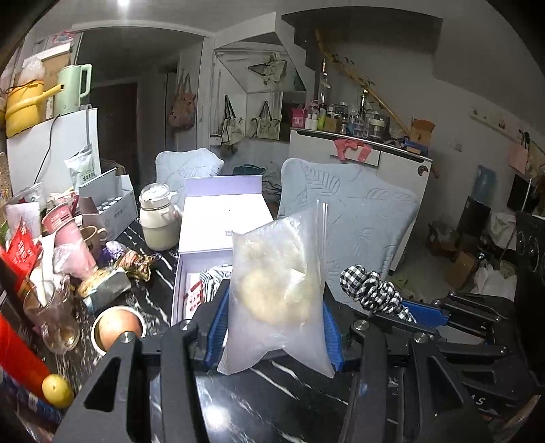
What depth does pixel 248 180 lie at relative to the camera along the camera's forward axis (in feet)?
1.921

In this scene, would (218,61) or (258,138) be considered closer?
(218,61)

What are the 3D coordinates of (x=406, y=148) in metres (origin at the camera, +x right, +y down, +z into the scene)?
(0.933, -0.569, 1.143)

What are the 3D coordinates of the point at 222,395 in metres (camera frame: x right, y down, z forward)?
(-0.067, 0.224, 0.212)

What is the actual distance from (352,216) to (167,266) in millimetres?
520

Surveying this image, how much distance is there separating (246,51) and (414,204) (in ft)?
7.623

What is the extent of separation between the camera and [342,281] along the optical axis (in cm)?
13.9

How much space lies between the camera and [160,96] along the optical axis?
233.9 cm

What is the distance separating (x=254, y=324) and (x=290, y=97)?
9.201 feet

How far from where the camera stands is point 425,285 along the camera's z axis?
1.415m

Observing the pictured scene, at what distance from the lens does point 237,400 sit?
0.208 m

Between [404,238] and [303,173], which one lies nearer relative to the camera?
[303,173]

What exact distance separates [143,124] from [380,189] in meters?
3.703

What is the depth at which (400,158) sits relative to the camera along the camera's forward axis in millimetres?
1201

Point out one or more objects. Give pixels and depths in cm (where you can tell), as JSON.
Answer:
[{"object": "glass", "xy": [55, 317]}, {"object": "lemon", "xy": [57, 390]}, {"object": "black marble table", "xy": [259, 402], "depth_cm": 20.9}, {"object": "white jar", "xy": [158, 222], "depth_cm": 43.7}, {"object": "egg", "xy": [118, 329]}, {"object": "clear zip bag", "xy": [278, 290]}]

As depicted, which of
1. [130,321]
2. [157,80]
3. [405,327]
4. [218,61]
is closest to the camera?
[405,327]

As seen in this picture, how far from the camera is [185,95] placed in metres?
1.736

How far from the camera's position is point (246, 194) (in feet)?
1.968
